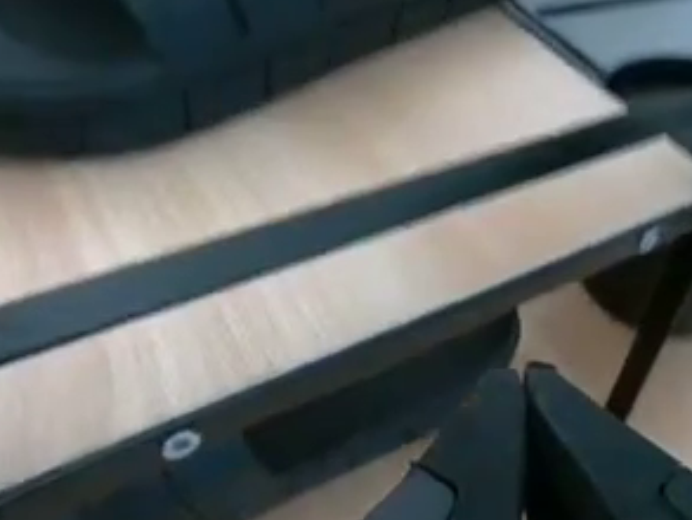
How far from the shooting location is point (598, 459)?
7.2cm

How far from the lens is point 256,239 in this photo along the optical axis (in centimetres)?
13.5

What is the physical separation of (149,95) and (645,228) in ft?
0.398

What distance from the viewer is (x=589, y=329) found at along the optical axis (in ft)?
1.160

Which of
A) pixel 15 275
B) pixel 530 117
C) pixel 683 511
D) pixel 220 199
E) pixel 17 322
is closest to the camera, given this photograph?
pixel 683 511

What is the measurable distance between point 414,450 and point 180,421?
195 mm

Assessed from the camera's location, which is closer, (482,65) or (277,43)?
(277,43)

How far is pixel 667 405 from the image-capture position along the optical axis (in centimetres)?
32.6

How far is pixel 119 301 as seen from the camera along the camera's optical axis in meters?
0.123

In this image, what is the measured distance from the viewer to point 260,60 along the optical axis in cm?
19.8

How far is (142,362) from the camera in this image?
0.125m

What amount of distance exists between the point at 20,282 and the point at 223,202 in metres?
0.047

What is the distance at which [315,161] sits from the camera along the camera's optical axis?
20.0 cm

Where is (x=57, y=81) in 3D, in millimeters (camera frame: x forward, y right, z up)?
(176, -62, 39)

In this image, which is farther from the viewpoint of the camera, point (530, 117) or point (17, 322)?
point (530, 117)

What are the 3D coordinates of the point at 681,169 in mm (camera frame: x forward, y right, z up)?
(187, 86, 23)

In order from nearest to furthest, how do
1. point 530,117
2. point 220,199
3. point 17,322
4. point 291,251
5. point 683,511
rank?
1. point 683,511
2. point 17,322
3. point 291,251
4. point 220,199
5. point 530,117

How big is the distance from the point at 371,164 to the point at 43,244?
80 millimetres

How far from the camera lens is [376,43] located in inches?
8.99

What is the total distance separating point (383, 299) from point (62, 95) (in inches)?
3.45

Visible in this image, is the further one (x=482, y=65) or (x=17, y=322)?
(x=482, y=65)

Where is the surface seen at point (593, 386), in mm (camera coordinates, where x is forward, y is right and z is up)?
(330, 111, -56)

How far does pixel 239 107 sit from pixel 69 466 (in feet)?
0.366
